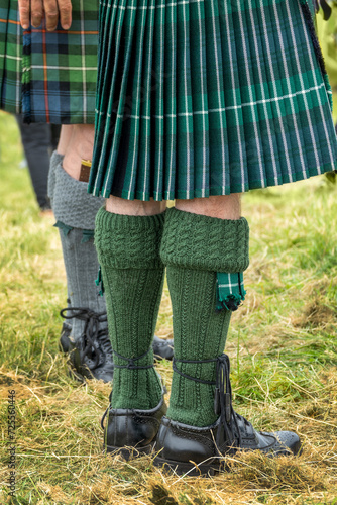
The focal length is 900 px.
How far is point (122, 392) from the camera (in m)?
1.662
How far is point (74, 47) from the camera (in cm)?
186.2
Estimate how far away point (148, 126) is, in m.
1.482
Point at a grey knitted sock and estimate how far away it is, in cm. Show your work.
Location: (77, 239)
Opposite edges: (59, 155), (81, 334)
Span in the image = sqrt((81 - 59)^2 + (334 - 155)^2) = 180 px
True span ≈ 40.3 cm
Distance = focal length * true span / span in the image = 900 * 40.3 / 180 = 201.5 cm
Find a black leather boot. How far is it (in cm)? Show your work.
Location: (217, 435)
Opposite edges: (154, 447), (295, 433)
Span in the image = sqrt((295 - 154)^2 + (447 - 433)^2) = 142 px
True span ≈ 24.8 cm
Distance = focal length * true span / span in the image = 900 * 24.8 / 142 = 157.2 cm
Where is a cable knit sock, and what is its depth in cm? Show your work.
Location: (199, 303)
Opposite edges: (191, 424), (205, 216)
Span in the image = sqrt((205 - 191)^2 + (424 - 216)^2) = 208 px
True span ≈ 35.4 cm
Distance = focal length * true span / span in the image = 900 * 35.4 / 208 = 153.2 cm
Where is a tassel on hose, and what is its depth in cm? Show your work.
Location: (229, 291)
Opposite edges: (227, 309), (232, 274)
Span in the image = sqrt((232 - 227)^2 + (309 - 274)^2) = 35 px
True span ≈ 6.0 cm
Distance = focal length * true span / span in the image = 900 * 6.0 / 35 = 154.3 cm
